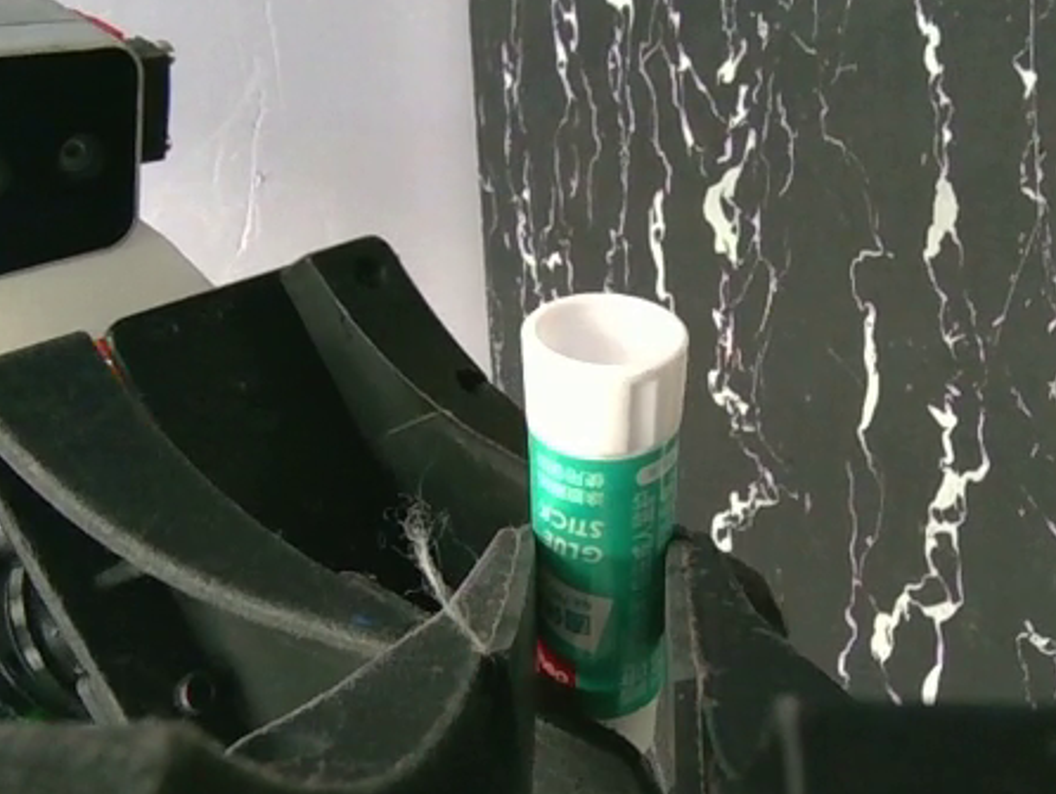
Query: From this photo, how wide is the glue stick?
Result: Approximately 0.7 inches
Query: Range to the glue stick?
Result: Approximately 4.8 inches
